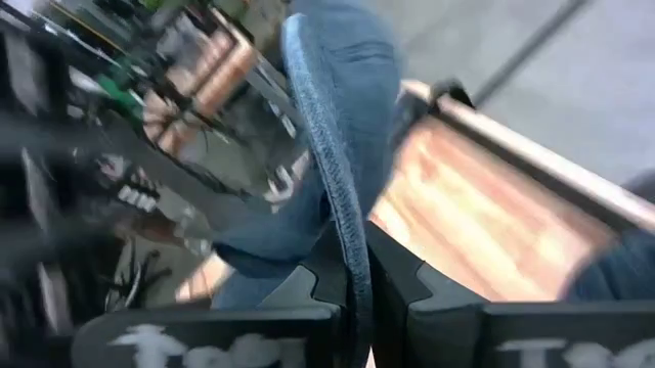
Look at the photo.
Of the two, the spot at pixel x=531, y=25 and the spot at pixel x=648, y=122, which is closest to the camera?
the spot at pixel x=648, y=122
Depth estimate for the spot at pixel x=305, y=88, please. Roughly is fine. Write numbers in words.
nine centimetres
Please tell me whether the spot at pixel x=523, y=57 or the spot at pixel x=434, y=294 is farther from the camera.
the spot at pixel x=523, y=57
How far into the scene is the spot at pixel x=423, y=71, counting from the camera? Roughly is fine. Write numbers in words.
two hundred one centimetres
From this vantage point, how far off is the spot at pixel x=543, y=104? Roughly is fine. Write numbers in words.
one hundred forty-one centimetres
